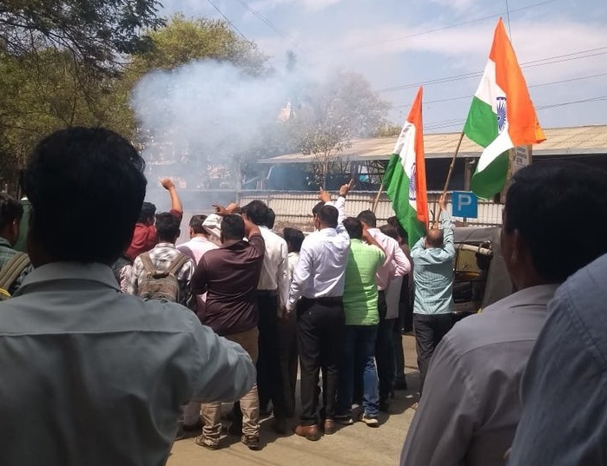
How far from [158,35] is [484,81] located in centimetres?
2034

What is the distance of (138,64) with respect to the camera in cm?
1511

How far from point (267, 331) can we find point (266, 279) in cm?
49

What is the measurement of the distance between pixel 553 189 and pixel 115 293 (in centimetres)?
115

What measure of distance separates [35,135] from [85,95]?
22.9 feet

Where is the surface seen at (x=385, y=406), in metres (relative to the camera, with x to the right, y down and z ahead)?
(0.83, 1.77, 6.62)

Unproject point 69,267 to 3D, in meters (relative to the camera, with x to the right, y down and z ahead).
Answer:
(-0.56, 0.08, 1.55)

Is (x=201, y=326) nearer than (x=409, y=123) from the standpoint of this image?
Yes

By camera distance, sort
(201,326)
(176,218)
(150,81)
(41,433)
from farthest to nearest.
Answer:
(150,81)
(176,218)
(201,326)
(41,433)

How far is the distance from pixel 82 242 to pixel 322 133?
80.1ft

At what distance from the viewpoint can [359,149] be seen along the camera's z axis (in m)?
24.6

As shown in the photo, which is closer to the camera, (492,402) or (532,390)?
(532,390)

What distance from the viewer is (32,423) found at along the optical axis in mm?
1397

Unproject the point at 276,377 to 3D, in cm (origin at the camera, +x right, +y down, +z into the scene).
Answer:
(-25, 133, 602)

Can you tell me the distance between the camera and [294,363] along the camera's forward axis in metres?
6.35

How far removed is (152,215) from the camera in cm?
588

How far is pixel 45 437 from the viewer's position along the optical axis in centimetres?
141

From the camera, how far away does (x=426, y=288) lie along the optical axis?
6420mm

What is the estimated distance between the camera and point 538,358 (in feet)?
3.37

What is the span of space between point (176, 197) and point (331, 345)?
194cm

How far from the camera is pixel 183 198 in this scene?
2418cm

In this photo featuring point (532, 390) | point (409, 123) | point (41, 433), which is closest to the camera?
point (532, 390)

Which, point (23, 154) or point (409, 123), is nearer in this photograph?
point (409, 123)
